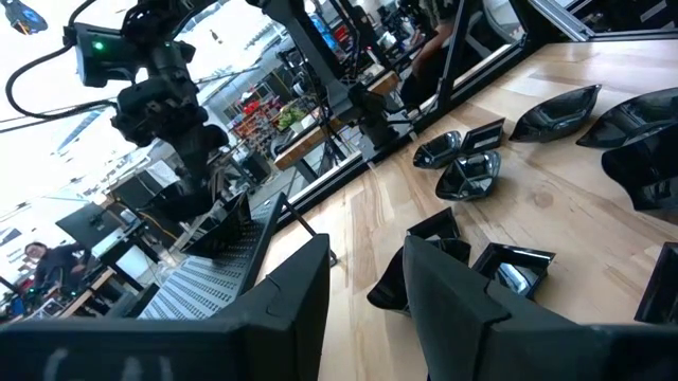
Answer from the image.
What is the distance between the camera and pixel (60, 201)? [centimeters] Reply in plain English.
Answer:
In this image, the depth of pixel (60, 201) is roughly 369.6 cm.
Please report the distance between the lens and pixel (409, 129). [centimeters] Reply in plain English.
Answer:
The depth of pixel (409, 129) is 73.6 cm.
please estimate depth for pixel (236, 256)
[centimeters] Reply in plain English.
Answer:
The camera is separated from pixel (236, 256) by 37.3 cm.
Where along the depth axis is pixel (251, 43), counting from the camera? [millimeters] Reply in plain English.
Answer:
Seen from the camera, pixel (251, 43) lies at a depth of 4011 mm.
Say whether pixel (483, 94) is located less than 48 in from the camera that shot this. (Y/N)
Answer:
Y.
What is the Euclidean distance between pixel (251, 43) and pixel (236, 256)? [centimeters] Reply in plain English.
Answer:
The 3D distance between pixel (251, 43) and pixel (236, 256) comes to 418.0 cm.
